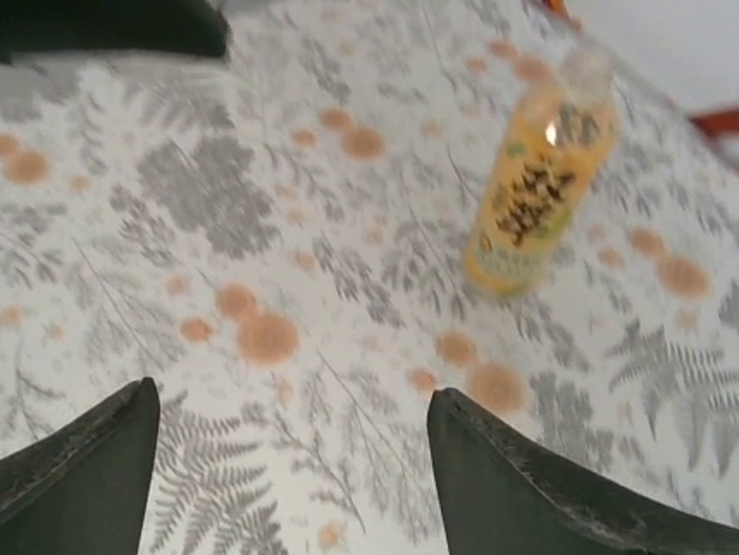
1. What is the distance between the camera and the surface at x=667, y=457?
0.487 m.
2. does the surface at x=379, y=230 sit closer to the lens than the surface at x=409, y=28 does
Yes.
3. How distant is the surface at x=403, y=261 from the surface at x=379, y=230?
0.037 m.
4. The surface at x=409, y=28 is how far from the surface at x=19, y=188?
0.427 m.
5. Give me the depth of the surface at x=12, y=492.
0.079 m.
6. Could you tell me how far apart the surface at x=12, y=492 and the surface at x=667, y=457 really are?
0.489 m.
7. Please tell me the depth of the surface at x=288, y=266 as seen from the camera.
0.551 m.
